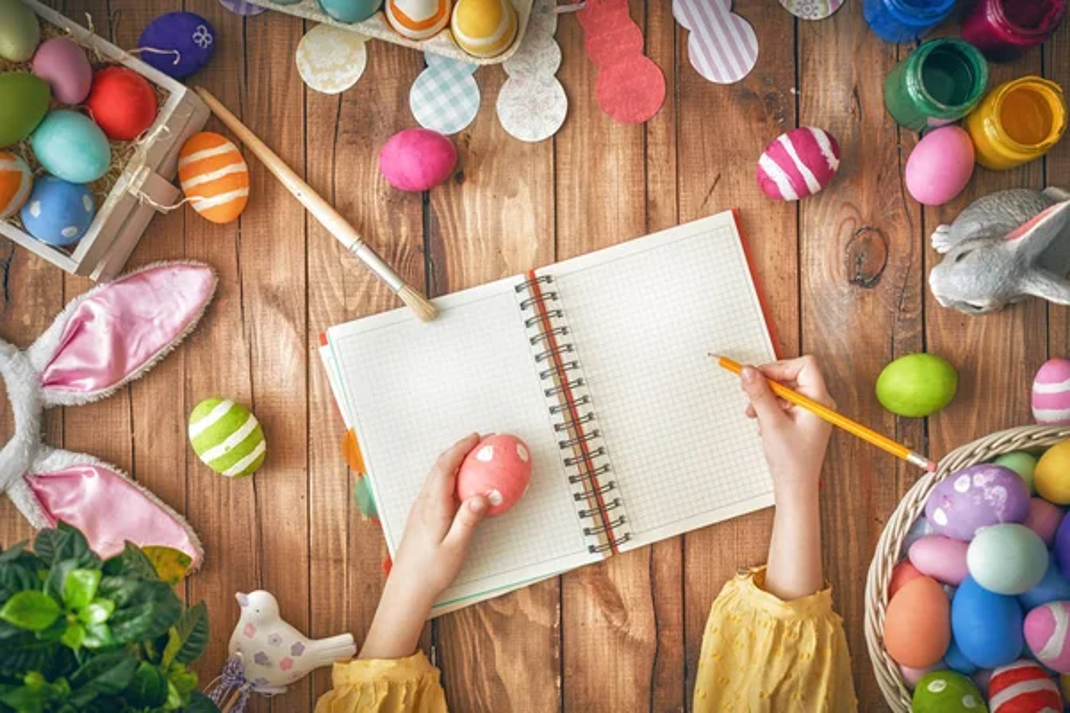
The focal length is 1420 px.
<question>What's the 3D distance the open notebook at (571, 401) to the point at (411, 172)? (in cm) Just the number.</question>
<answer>19.8</answer>
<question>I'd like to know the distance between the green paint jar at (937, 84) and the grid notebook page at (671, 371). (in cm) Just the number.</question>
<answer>27.3</answer>
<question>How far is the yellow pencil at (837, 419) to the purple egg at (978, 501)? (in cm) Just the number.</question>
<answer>10.5</answer>
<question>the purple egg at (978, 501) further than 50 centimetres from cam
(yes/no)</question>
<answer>Yes.</answer>
